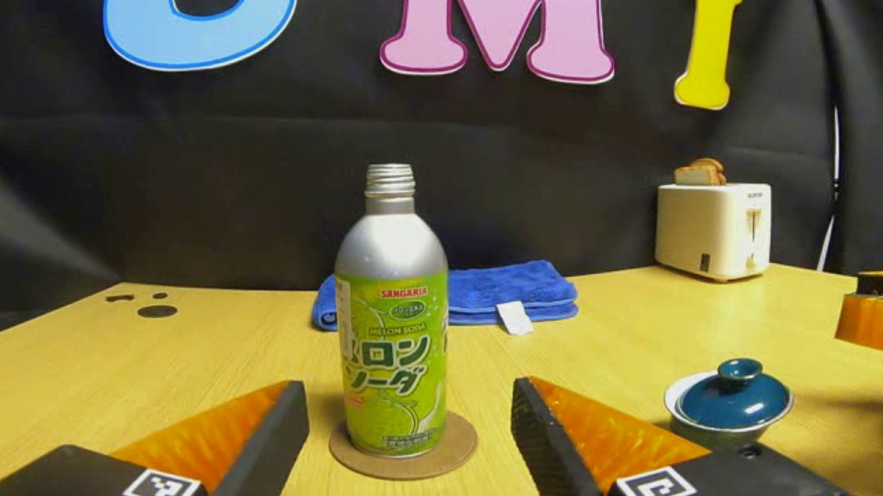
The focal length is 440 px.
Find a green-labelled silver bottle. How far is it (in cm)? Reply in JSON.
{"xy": [391, 328], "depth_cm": 20.8}
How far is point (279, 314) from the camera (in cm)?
50.8
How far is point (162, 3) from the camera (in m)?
0.457
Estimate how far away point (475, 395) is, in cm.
30.7
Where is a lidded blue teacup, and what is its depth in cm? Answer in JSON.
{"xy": [728, 398], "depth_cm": 15.3}
